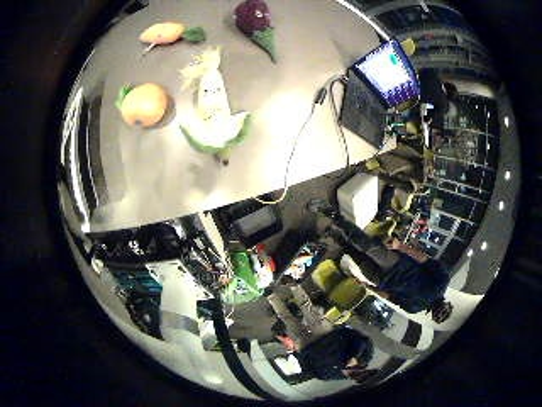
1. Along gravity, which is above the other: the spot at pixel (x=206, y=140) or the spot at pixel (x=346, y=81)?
The spot at pixel (x=206, y=140)
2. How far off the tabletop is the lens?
12.3 in
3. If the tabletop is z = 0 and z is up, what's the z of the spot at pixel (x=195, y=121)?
1.7 in
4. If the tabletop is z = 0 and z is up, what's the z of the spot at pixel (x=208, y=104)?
2.1 in
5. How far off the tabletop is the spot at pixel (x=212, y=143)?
2.1 in
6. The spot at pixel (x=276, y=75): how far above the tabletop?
0.0 in
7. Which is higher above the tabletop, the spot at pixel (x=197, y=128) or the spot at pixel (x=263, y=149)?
The spot at pixel (x=197, y=128)
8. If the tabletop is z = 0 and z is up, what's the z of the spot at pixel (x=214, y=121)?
2.2 in
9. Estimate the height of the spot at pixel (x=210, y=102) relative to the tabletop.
2.1 in
